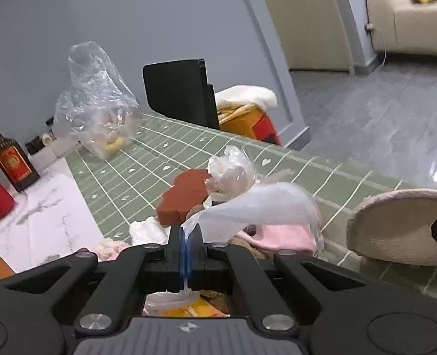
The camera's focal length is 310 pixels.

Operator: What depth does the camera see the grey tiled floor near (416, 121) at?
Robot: Maybe 5.1 ft.
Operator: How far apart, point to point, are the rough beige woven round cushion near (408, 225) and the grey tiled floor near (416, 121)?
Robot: It comes to 5.7 ft.
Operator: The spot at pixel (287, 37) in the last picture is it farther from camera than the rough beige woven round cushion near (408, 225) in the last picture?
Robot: Yes.
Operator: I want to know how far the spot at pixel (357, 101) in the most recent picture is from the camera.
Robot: The spot at pixel (357, 101) in the most recent picture sits about 6.5 ft away.
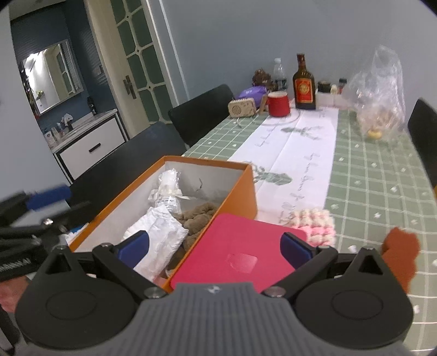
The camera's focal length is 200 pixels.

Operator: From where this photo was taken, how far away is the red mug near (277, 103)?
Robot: Somewhere near 2.4 ft.
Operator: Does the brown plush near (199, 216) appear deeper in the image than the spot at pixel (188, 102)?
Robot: No.
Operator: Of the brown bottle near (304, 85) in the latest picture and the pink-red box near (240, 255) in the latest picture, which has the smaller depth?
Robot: The pink-red box is nearer the lens.
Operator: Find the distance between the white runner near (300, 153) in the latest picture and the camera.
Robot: Looks like 1.8 ft.
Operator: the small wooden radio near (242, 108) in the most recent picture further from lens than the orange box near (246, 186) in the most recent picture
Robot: Yes.
